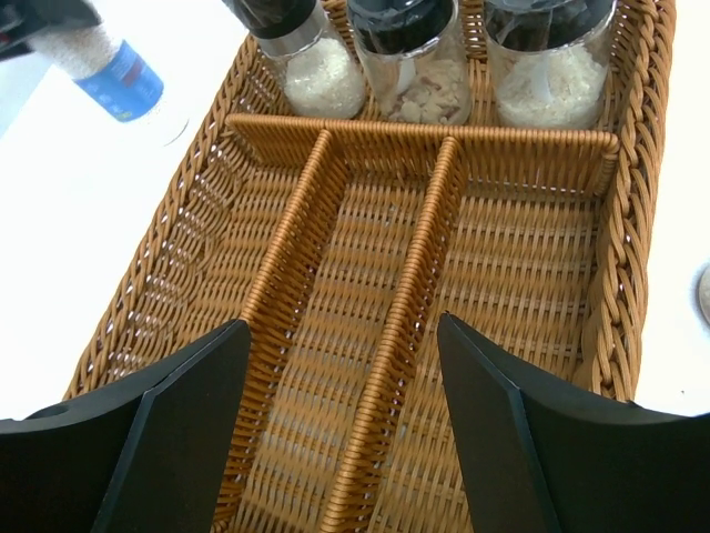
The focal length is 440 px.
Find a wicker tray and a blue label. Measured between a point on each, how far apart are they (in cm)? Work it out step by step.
Wicker tray: at (334, 233), depth ≈ 31.2 cm
Blue label: at (127, 88), depth ≈ 37.5 cm
Difference across the image ≈ 22.6 cm
Depth difference = 37.5 - 31.2 = 6.3 cm
Total distance = √(difference across the image² + depth difference²) = √(22.6² + 6.3²) = 23.5 cm
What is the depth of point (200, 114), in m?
0.43
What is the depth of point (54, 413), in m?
0.07
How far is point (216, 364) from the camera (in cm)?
11.6
